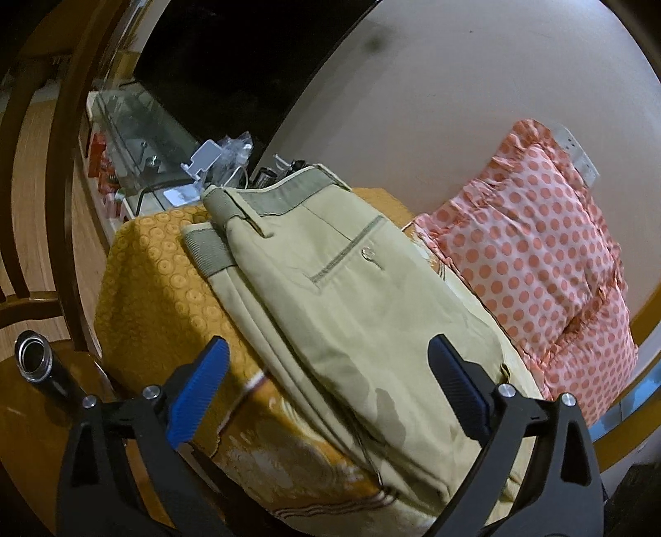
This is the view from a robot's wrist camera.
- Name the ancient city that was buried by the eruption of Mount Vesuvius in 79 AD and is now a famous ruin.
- The city was Pompeii.
- Let me know how far beyond the surface at <180, 355> the surface at <317, 236> sits along the viewing direction. Use centimetres. Return JSON.
- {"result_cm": 6.7}
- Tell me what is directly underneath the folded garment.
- A yellow patterned cloth
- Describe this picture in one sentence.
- A black gripper with blue pads reaches toward light-coloured pants laid over a yellow patterned cloth, with a polka-dot cushion against the wall and wooden chairs nearby.
- the depth at the pants at pixel <331, 314>? Use centimetres. Return JSON.
- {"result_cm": 14.5}
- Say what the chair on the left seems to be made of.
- The chair seems to be made of brown wood.
- Estimate the camera's range to the point at pixel <157, 289>. Use centimetres. Return JSON.
- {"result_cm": 12.4}
